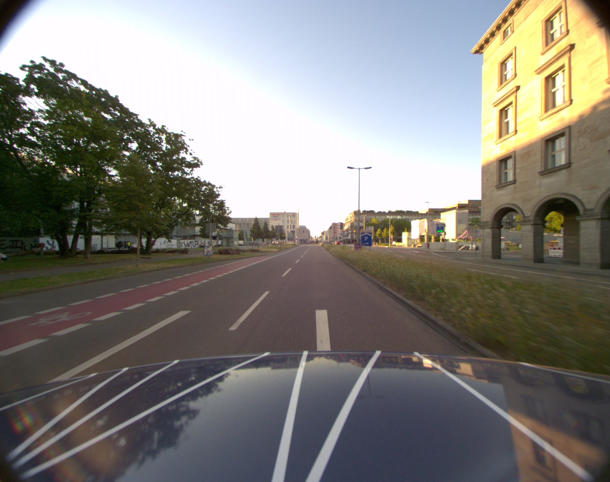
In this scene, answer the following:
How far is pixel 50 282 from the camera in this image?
948cm

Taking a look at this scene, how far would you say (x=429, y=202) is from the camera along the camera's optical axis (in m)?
39.1

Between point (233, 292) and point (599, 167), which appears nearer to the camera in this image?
point (233, 292)

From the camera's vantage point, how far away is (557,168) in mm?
13894

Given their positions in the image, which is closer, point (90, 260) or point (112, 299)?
point (112, 299)

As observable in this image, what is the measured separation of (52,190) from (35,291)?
12.8 m

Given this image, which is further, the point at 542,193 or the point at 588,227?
the point at 542,193

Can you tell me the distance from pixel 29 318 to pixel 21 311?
3.85 ft

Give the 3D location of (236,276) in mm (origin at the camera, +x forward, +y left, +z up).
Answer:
(10753, 3445, -1800)

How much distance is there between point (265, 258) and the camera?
22.2 metres

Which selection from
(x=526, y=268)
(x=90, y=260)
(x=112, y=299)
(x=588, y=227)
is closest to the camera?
(x=112, y=299)

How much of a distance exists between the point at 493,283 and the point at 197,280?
11.3m

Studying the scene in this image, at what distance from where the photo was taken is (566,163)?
1344 centimetres

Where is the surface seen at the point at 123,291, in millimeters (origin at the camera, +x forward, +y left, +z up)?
(8078, 6835, -1896)

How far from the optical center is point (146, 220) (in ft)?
46.0

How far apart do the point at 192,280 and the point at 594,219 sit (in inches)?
857

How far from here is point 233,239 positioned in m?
54.2

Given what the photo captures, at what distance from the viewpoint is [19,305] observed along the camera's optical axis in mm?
6454

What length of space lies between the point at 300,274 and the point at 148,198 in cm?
1142

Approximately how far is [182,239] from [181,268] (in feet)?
153

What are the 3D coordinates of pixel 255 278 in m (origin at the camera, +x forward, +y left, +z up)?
(10.01, 2.33, -1.77)

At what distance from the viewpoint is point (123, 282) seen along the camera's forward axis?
33.1 feet

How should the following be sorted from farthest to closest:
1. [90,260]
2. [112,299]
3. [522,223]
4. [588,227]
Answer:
[90,260] → [522,223] → [588,227] → [112,299]
